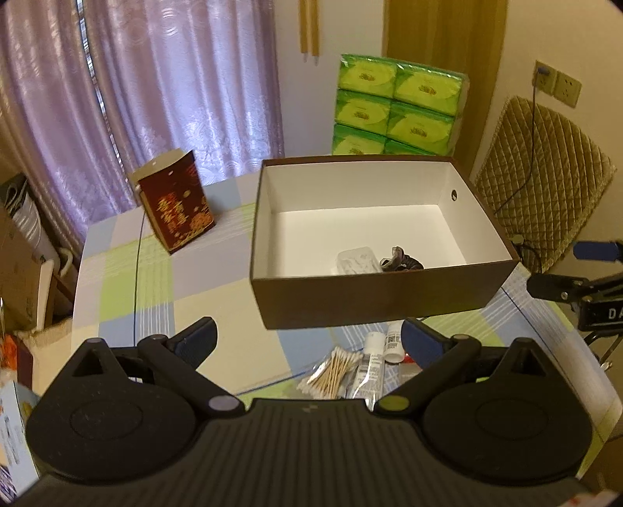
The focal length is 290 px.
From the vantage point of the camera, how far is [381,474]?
39 millimetres

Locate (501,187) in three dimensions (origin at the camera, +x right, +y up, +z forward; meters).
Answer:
(0.639, 0.211, 0.816)

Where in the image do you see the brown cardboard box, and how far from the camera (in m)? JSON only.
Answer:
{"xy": [374, 300], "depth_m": 0.344}

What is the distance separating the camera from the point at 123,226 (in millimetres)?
527

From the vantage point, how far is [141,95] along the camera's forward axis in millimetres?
1004

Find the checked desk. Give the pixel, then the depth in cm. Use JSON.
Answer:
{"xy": [129, 273], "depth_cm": 44.6}

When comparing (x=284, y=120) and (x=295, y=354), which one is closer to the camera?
(x=295, y=354)

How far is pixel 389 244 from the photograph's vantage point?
1.605ft

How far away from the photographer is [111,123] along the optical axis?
0.975 metres

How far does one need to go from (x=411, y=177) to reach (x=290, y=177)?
0.721 feet

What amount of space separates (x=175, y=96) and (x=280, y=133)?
0.579 m

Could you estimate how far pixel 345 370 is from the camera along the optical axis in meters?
0.328

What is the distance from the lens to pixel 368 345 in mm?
350

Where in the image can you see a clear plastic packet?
(331, 374)

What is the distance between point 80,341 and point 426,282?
1.747 feet

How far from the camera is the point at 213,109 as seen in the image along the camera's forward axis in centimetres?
120.6

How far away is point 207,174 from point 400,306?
135.6 centimetres

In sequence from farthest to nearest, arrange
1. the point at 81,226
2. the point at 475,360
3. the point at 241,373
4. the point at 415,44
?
the point at 81,226, the point at 415,44, the point at 241,373, the point at 475,360

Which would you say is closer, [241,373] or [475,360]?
[475,360]

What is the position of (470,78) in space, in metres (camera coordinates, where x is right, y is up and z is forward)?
(0.488, 0.532, 0.686)
